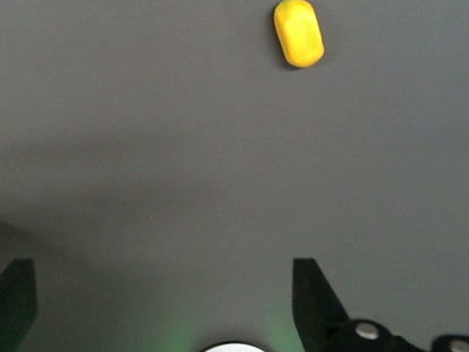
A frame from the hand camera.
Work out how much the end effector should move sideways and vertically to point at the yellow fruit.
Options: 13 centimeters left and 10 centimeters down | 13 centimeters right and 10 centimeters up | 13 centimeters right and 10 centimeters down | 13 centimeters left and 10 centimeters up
13 centimeters right and 10 centimeters up
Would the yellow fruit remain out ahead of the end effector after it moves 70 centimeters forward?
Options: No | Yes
No
